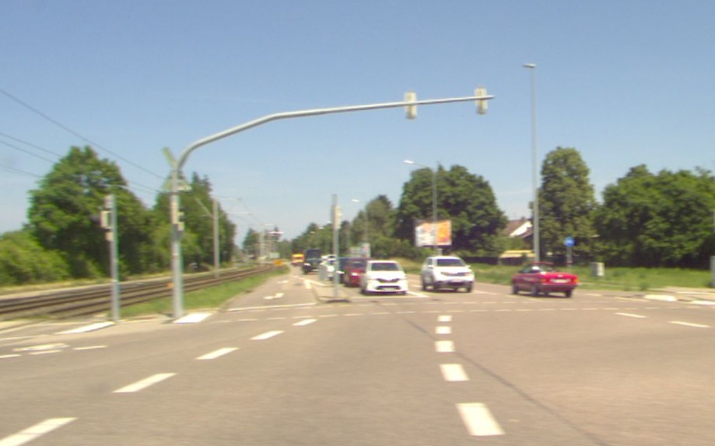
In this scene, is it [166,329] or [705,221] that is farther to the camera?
[705,221]

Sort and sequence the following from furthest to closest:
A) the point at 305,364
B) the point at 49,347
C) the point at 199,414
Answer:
1. the point at 49,347
2. the point at 305,364
3. the point at 199,414

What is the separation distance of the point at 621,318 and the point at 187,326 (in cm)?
1052

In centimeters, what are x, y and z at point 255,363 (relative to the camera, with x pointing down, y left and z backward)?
(200, 145, -1148)

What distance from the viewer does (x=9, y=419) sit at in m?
8.07

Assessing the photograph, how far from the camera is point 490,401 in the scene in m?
7.82

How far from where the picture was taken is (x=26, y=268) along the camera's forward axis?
5623cm

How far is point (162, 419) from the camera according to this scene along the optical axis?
25.1ft

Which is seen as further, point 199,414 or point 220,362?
point 220,362

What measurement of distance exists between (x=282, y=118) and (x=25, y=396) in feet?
48.9

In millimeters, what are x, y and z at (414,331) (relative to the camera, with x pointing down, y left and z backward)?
(2169, -1202, -15827)

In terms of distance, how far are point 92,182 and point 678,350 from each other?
66728 mm

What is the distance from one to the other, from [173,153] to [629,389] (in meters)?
17.8

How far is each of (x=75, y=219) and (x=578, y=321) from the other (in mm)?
54434

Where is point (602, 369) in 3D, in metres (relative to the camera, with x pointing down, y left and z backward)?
(1.90, -3.29, -9.84)

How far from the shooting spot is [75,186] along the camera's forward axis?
65.6 m

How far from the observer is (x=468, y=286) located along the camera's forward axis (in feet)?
111

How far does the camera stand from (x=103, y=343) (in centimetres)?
1576

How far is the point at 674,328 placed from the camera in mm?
15530

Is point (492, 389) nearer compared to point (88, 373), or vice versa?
point (492, 389)

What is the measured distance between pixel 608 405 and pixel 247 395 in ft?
13.3

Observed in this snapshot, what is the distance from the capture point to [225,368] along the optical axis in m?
11.0

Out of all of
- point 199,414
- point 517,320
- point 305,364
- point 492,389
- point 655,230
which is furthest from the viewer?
point 655,230
